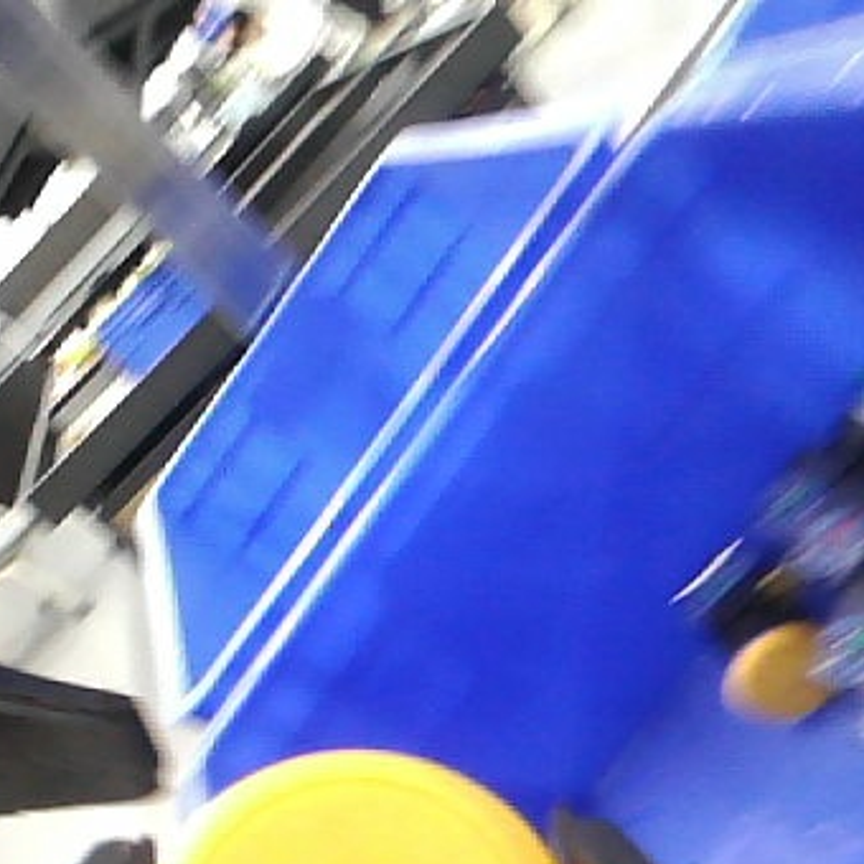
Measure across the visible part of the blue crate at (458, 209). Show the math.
Real size: about 33.1 cm
Opposite edges: (163, 622), (528, 118)
Apparent size = sqrt((528 - 163)^2 + (622 - 118)^2) = 622 px
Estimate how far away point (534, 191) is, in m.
0.670
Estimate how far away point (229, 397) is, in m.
0.920
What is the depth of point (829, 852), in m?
0.430
